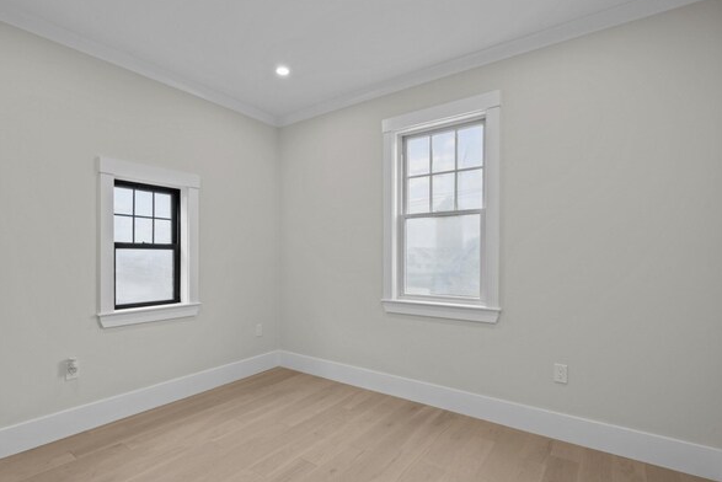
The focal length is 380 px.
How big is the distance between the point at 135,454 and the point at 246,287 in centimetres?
182

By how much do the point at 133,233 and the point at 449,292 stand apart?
2.67 meters

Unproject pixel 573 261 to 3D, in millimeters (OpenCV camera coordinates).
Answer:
(1438, 138, 2633)

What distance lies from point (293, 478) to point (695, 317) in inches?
98.2

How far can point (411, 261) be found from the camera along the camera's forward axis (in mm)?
3462

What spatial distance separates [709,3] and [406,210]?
7.49 feet

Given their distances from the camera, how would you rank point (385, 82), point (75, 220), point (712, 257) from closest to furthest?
point (712, 257)
point (75, 220)
point (385, 82)

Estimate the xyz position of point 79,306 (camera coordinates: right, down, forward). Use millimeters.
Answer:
(-2026, 473, 2705)

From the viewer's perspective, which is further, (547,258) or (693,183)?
(547,258)

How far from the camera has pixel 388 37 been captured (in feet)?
9.15

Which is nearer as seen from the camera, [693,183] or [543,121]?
[693,183]

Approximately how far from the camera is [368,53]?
3007mm

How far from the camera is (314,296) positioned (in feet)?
13.2

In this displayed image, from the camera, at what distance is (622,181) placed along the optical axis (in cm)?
248

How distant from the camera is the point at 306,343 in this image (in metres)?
4.07

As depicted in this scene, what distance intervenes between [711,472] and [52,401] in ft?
13.4

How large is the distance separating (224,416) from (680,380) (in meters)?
3.07

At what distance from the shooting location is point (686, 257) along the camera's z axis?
2297 millimetres

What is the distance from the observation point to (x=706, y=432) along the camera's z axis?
7.30 ft

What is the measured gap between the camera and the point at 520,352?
9.23ft

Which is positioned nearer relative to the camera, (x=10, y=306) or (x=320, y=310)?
(x=10, y=306)

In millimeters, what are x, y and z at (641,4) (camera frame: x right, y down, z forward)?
(1728, -1460, 2423)

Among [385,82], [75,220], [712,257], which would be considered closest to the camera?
[712,257]
